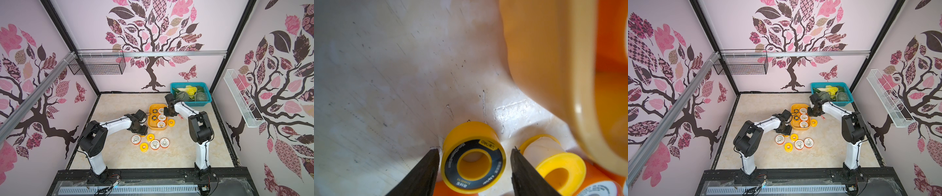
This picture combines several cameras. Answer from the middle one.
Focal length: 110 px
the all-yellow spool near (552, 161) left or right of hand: Right
